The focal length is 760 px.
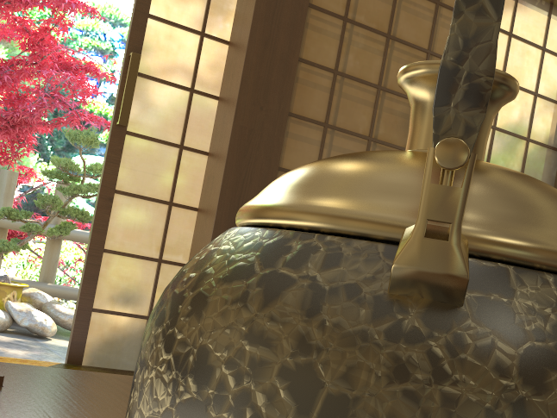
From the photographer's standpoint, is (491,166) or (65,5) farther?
(65,5)

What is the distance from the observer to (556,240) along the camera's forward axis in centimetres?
19

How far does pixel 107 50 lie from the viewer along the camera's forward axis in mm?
9411

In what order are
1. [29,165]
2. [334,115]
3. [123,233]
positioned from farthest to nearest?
1. [29,165]
2. [334,115]
3. [123,233]

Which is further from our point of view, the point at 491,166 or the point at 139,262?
the point at 139,262

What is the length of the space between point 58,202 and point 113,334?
1.84 meters

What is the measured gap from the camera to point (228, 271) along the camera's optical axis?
0.20 m

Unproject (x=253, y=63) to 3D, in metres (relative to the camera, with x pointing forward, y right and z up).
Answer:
(3.25, -0.11, 0.61)

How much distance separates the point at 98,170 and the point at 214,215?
205 centimetres

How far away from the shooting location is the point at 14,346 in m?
3.93

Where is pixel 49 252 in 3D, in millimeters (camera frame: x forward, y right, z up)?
(5553, -1685, -316)

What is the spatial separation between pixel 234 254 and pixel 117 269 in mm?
3041

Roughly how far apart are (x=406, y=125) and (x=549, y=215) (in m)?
3.65

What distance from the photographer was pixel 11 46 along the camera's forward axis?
892 centimetres

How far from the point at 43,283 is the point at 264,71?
9.67 ft

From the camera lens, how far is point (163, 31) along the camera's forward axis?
3263 mm

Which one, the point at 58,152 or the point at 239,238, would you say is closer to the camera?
the point at 239,238

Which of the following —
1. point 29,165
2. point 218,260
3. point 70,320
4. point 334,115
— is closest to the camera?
point 218,260

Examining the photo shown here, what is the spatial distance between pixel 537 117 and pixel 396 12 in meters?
1.07

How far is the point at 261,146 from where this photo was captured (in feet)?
10.7

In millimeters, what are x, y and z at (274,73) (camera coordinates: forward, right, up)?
(3304, -18, 576)

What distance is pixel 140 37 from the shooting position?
3.20 metres

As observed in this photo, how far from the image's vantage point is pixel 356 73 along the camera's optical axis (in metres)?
3.63
